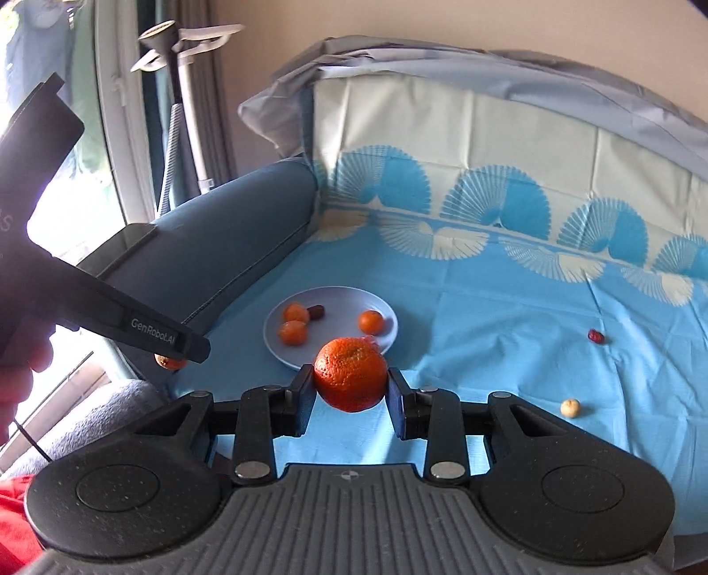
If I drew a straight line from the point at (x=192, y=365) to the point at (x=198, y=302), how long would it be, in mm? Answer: ~108 mm
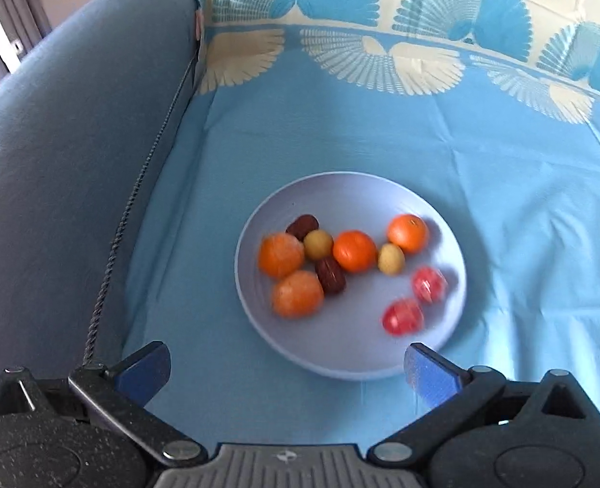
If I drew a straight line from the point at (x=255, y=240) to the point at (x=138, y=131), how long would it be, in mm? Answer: ~168 mm
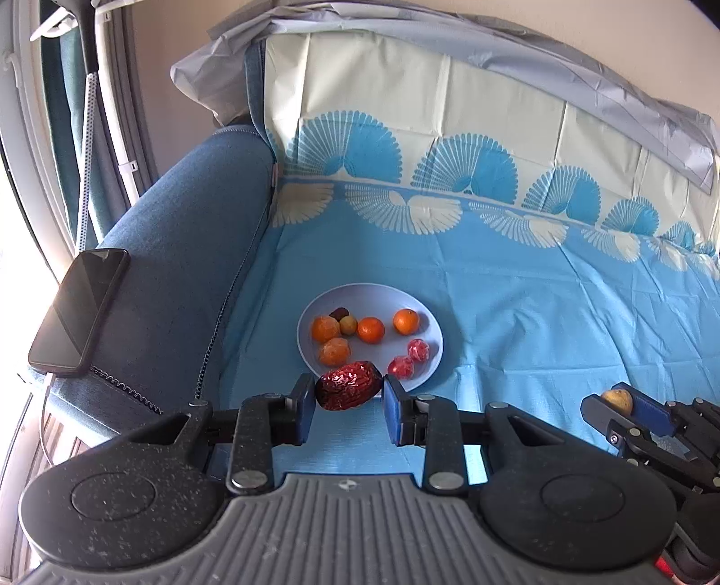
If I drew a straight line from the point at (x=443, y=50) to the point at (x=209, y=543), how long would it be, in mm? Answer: ~791 mm
